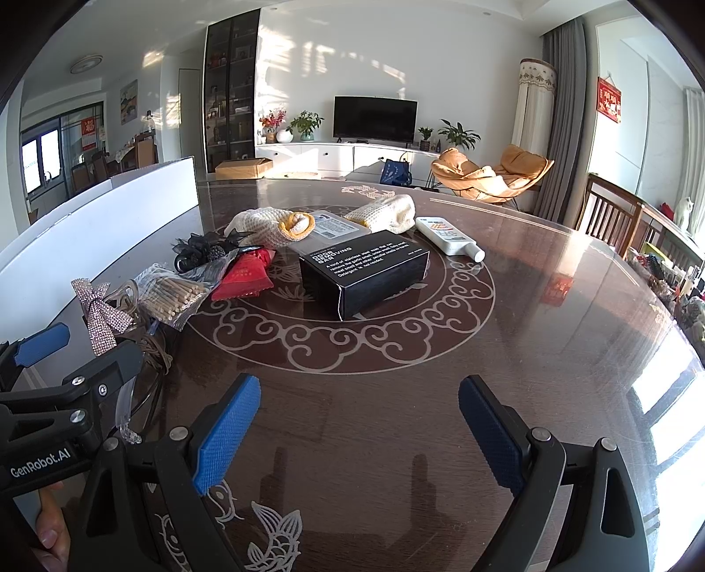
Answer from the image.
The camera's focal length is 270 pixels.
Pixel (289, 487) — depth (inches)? I'd estimate 4.2 inches.
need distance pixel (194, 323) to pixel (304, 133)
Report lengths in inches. It's about 119.4 inches.
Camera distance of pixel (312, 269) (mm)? I'd estimate 203 millimeters.
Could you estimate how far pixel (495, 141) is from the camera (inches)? It's 88.1 inches away.
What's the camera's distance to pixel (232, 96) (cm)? Approximately 226.1 centimeters.
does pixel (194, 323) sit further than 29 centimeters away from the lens no
